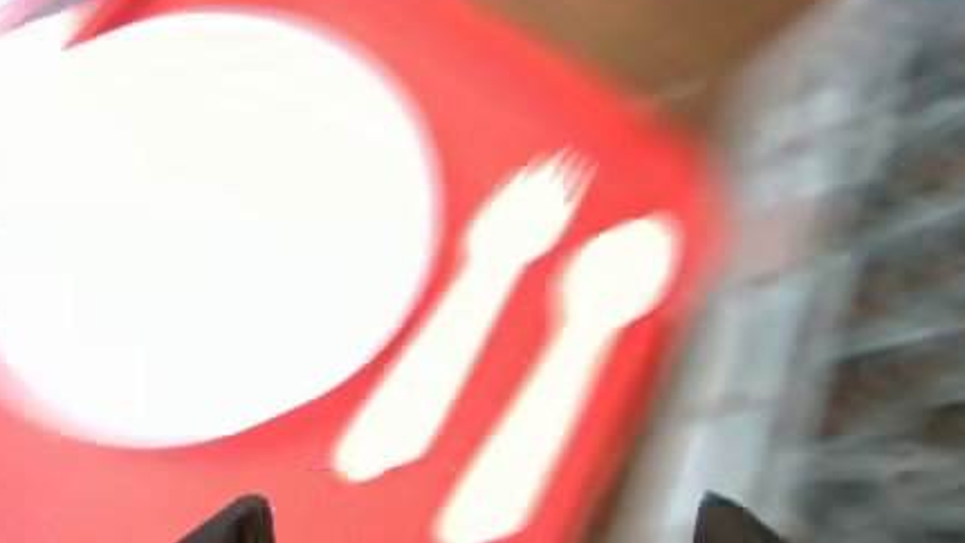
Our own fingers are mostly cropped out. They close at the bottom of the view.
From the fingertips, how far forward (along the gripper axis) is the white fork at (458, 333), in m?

Around 0.211 m forward.

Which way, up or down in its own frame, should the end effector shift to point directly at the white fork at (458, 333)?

Move the gripper down.

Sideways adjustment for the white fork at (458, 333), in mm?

Best guess: 13 mm to the left.

